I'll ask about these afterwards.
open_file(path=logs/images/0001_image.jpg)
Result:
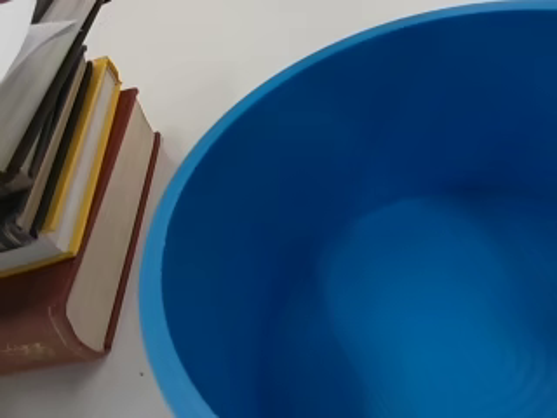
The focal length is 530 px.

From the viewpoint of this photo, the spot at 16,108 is 0.190 m away.
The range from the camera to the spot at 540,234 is 0.219 m.
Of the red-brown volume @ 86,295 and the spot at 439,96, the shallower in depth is the spot at 439,96.
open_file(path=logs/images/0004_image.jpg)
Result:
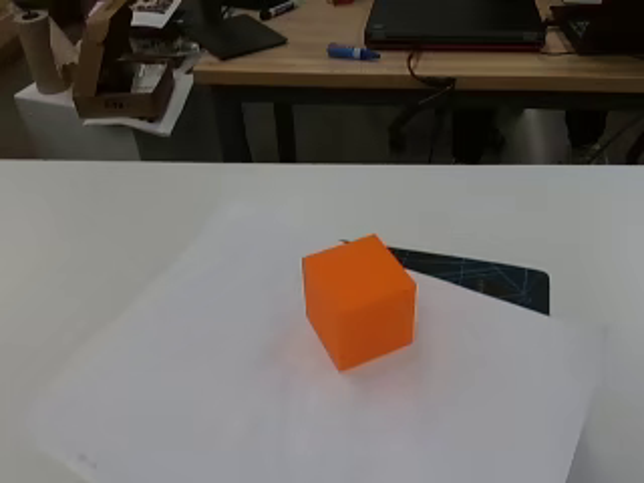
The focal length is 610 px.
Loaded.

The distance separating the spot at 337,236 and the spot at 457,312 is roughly 0.280 m.
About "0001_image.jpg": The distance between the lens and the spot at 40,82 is 0.202 m.
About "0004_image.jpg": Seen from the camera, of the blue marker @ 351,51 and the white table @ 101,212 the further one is the blue marker.
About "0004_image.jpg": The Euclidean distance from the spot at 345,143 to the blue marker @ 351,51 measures 1.192 m.
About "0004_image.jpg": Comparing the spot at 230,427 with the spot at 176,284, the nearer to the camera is the spot at 230,427.
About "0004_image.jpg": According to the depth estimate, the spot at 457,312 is 0.384 m from the camera.
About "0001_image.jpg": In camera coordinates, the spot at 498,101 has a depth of 0.200 m.
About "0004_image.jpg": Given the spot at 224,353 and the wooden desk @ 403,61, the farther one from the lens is the wooden desk @ 403,61.
